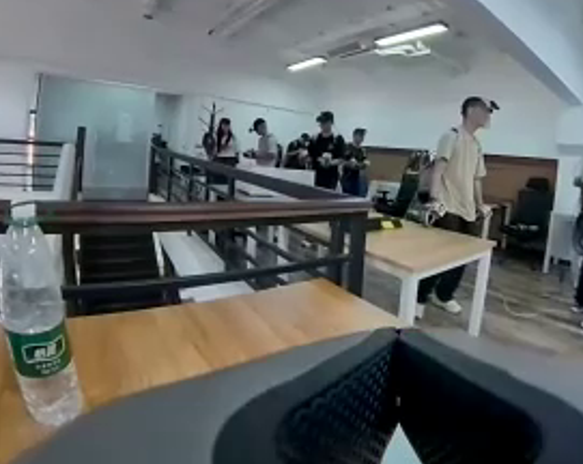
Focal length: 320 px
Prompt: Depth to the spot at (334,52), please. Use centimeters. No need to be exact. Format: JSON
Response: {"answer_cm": 458}

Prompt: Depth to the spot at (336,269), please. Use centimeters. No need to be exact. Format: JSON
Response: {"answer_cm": 141}

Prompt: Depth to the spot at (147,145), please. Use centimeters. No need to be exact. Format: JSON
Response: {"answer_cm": 616}

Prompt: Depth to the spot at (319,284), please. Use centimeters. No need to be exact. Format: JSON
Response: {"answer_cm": 106}

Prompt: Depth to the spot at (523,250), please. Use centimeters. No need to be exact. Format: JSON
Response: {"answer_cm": 368}

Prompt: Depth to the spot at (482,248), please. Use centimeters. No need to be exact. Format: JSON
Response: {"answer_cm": 158}

